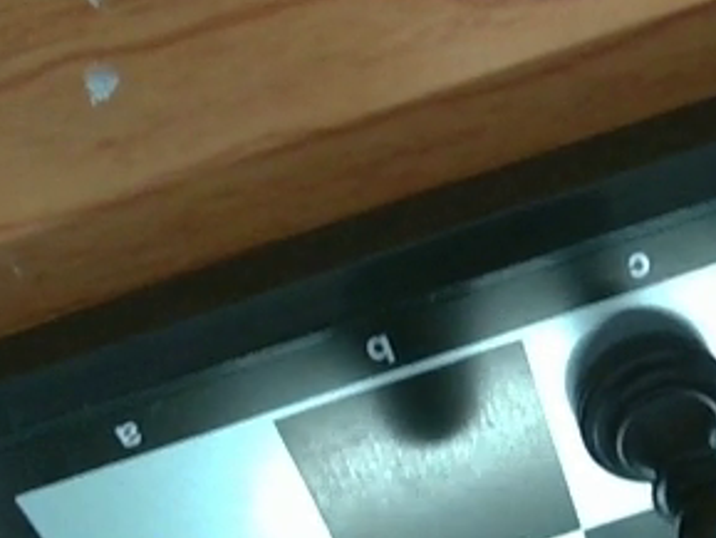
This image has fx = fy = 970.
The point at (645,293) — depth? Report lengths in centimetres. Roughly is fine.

about 11cm

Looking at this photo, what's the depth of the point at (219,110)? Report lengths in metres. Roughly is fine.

about 0.12m

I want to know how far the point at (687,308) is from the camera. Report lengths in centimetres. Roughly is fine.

about 11cm

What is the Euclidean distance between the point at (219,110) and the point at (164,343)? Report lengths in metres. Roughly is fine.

about 0.03m

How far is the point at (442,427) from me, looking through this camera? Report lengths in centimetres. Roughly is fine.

about 12cm

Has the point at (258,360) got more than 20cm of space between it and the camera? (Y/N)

N

